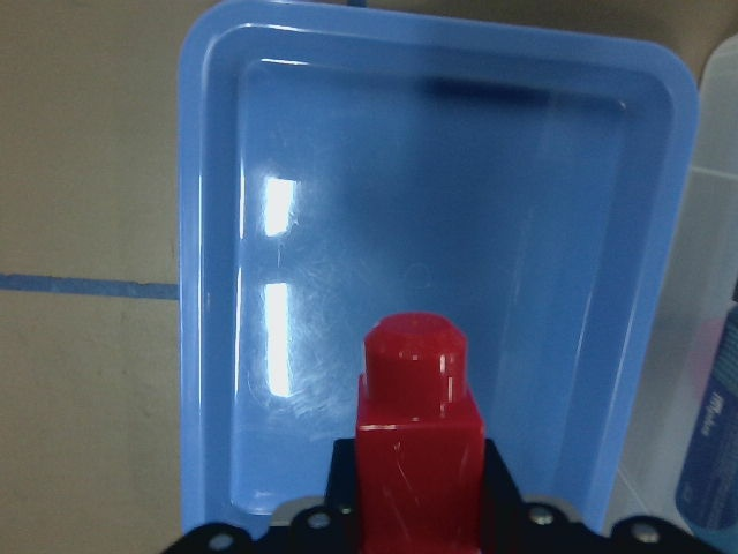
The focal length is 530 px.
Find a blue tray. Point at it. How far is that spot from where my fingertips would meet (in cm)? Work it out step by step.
Where the fingertips would meet: at (413, 471), depth ≈ 16.0 cm
Blue tray: at (383, 162), depth ≈ 30.0 cm
Ahead = object depth − fingertip depth = 30.0 − 16.0 = 14.0 cm
Right of the fingertips ≈ -0.6 cm
Down from the fingertips ≈ -12.3 cm
Total distance = √(ahead² + right² + down²) = √(14.0² + (-0.6)² + (-12.3)²) = 18.6 cm
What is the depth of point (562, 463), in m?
0.357
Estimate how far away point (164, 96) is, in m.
0.286
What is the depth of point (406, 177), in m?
0.303
